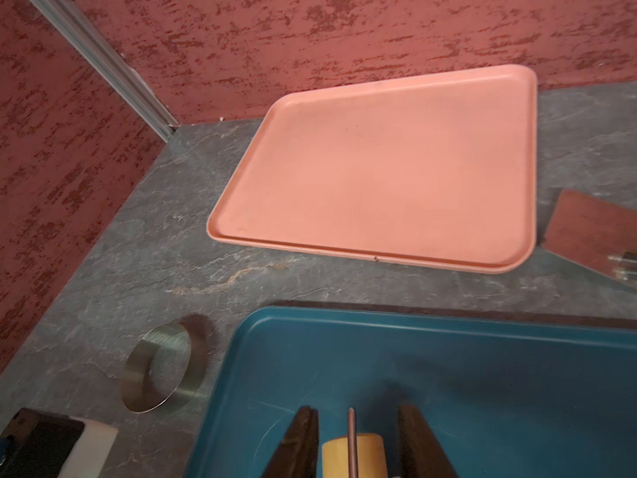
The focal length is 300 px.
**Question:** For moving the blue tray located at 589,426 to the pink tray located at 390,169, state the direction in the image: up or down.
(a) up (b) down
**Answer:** (a) up

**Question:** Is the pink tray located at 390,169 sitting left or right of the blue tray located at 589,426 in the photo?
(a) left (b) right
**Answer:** (a) left

